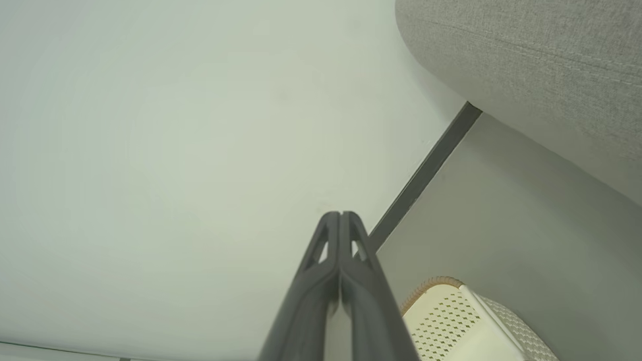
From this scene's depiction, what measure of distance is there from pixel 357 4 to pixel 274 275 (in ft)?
1.987

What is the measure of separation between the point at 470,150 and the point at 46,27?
2.355 ft

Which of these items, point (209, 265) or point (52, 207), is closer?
point (52, 207)

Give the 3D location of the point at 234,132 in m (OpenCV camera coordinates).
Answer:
(-0.155, -0.085, 0.606)

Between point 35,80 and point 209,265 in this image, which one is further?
point 209,265

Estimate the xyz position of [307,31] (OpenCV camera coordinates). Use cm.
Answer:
(-2.0, -23.6, 53.7)

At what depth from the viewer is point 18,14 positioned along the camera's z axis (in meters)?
0.473

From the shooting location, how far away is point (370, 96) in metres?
0.604

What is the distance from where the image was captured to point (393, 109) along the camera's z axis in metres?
0.623

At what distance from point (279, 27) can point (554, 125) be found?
0.429 meters

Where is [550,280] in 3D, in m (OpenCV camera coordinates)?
(0.329, 0.142, 0.415)

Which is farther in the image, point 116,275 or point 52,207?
point 116,275

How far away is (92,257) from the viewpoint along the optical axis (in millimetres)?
697

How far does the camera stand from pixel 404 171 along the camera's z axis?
2.290 ft

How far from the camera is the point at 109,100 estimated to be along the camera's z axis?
21.66 inches

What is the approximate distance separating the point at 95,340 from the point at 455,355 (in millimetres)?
876

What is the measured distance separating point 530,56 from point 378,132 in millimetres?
430

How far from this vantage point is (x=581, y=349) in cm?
35.0

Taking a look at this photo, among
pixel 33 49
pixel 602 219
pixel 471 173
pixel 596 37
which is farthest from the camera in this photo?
pixel 471 173

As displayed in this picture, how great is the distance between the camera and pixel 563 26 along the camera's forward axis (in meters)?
0.183

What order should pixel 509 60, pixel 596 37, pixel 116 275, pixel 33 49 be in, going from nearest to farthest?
pixel 596 37 → pixel 509 60 → pixel 33 49 → pixel 116 275

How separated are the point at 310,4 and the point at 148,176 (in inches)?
16.31

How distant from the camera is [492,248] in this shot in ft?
1.697
